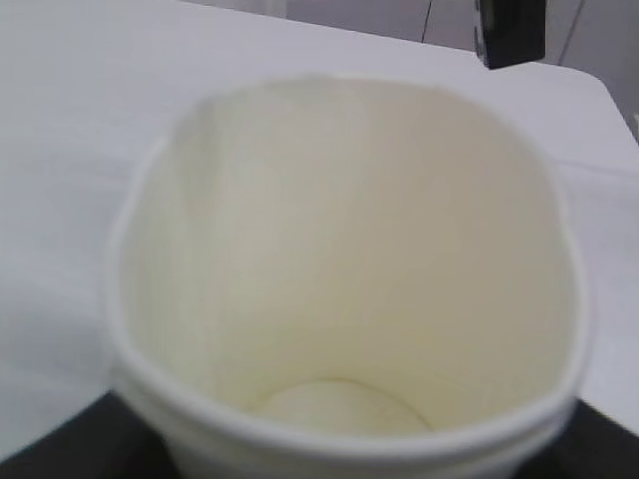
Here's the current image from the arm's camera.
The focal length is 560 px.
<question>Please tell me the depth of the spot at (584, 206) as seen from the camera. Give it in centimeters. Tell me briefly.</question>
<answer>In camera coordinates, the spot at (584, 206) has a depth of 30 centimeters.</answer>
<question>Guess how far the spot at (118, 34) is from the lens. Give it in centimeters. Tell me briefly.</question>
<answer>The camera is separated from the spot at (118, 34) by 42 centimeters.</answer>
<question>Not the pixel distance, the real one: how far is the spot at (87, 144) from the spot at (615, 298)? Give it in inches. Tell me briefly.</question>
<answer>A string stretched from the spot at (87, 144) to the spot at (615, 298) would measure 11 inches.</answer>
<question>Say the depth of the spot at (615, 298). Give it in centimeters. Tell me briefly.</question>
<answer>The spot at (615, 298) is at a depth of 25 centimeters.</answer>
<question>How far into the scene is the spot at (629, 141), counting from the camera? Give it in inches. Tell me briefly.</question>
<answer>The spot at (629, 141) sits 15 inches from the camera.</answer>
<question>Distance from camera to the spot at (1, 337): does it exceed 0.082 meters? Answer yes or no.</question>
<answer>Yes</answer>
